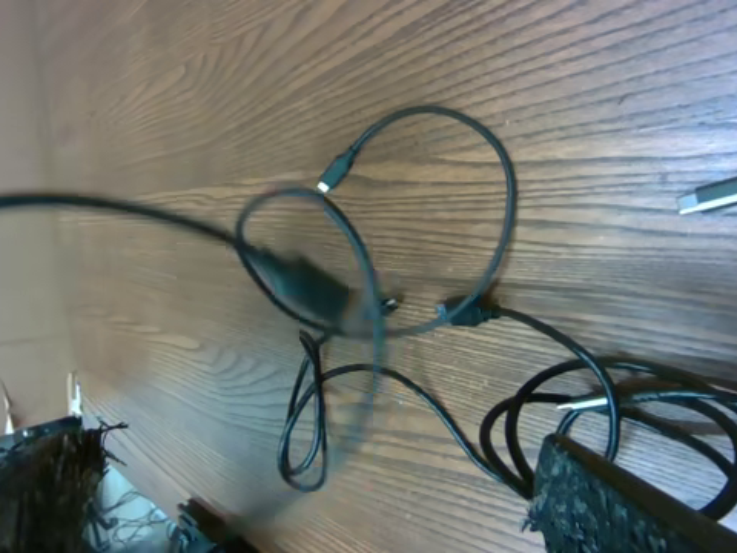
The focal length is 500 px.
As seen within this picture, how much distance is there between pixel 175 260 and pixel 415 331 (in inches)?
12.66

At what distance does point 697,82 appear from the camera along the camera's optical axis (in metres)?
0.218

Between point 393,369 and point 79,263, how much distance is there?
63.4cm

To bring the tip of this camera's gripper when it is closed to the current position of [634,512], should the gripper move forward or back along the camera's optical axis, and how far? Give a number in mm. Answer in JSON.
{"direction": "back", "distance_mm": 23}

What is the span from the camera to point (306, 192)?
14.99 inches

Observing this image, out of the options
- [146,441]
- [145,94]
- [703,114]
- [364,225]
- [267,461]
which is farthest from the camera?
[146,441]

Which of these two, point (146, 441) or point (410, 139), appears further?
point (146, 441)

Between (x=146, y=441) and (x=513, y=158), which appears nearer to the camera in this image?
(x=513, y=158)

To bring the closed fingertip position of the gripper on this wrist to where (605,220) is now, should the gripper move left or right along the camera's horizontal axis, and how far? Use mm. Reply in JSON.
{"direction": "right", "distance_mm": 121}

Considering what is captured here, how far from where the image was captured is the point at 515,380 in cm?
28.9

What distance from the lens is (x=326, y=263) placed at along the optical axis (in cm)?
37.7

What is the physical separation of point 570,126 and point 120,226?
1.846ft

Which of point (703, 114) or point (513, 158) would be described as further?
point (513, 158)

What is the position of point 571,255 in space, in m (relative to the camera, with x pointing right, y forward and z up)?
(0.101, 0.259, 0.010)

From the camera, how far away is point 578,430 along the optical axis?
10.60 inches

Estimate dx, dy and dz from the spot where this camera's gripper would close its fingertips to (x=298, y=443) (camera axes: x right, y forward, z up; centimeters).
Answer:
(-5.1, 33.2, -10.9)

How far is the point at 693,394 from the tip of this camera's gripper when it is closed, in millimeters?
195

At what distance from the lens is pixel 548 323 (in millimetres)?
271

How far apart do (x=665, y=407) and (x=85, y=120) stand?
2.425 feet

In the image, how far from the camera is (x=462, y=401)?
313 millimetres

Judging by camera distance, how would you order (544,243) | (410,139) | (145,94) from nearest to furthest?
(544,243) → (410,139) → (145,94)

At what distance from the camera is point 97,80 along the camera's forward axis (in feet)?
2.033

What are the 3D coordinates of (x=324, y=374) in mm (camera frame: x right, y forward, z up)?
(-35, 394, -77)

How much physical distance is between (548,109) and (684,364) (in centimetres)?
13.4

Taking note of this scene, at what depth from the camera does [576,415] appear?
0.267 metres

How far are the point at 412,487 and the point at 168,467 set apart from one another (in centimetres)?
40.5

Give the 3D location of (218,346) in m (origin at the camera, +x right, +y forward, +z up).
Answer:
(-0.153, 0.495, -0.071)
